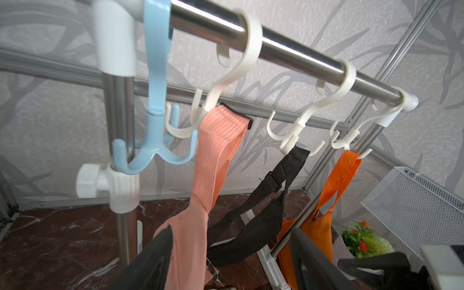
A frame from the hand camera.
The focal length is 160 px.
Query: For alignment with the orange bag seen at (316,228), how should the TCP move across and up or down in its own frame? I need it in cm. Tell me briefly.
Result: Shift 20.1 centimeters right and 24.8 centimeters down.
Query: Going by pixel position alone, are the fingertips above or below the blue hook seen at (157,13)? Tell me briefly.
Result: In the photo, the fingertips are below the blue hook seen at (157,13).
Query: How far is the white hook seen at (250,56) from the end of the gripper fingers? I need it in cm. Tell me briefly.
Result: Distance is 11.5 centimeters.
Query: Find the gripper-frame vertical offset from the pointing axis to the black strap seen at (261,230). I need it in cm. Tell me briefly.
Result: The gripper should go 28.6 centimeters down.
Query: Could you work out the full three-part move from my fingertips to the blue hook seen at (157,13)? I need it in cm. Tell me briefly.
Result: Head 4.1 centimeters left, 10.8 centimeters up and 5.0 centimeters forward.
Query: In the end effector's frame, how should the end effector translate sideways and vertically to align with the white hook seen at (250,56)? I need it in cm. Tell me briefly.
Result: Go 1.4 centimeters right and 8.8 centimeters up.
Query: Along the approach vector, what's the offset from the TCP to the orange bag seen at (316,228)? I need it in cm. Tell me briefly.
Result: About 19.4 centimeters, forward only.
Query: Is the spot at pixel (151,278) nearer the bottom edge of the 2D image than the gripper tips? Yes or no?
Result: Yes.
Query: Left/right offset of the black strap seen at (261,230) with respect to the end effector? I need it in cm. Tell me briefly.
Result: Estimate: 8.0 centimeters right.
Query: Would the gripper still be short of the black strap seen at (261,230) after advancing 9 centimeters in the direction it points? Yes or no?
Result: yes
